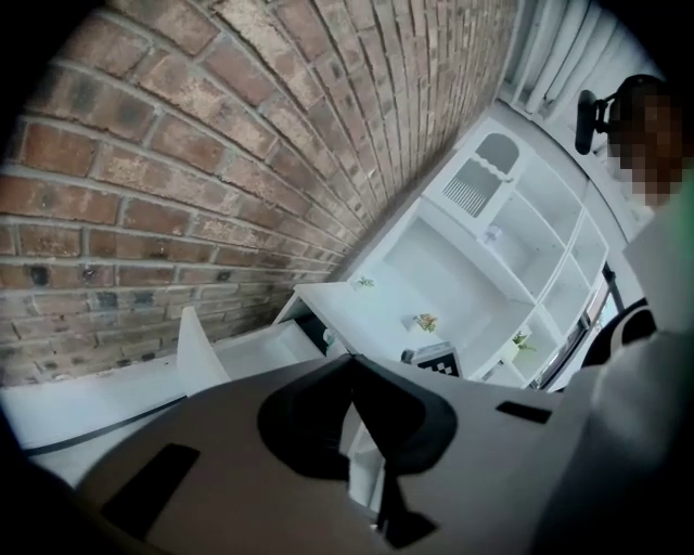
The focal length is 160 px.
Input: Let me know the depth of the spot at (312, 295).
Output: 42.7 cm.
Input: Let me know the depth of the spot at (266, 233).
Output: 36.9 cm.
Input: Let me know the depth of the spot at (253, 284).
Output: 46.2 cm.
Input: Let me know the depth of the spot at (410, 196).
Output: 93.4 cm.
Input: Let me know the depth of the spot at (241, 150).
Output: 19.3 cm.
Input: Let me know the depth of the spot at (315, 158).
Output: 31.0 cm.
Input: Between the spot at (312, 295) and the spot at (410, 196), what's the distance?
Output: 89.2 cm.
